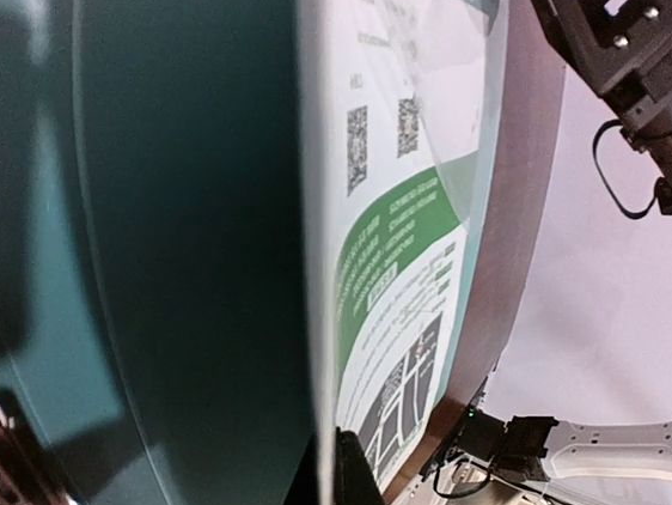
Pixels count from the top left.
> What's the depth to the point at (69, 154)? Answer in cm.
5.4 centimeters
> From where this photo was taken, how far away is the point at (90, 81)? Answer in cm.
5.3 centimeters
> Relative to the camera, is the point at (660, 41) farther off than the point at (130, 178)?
yep
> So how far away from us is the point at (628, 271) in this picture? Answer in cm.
49.8 centimeters
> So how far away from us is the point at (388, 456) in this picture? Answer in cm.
24.3 centimeters
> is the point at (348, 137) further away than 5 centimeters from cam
yep
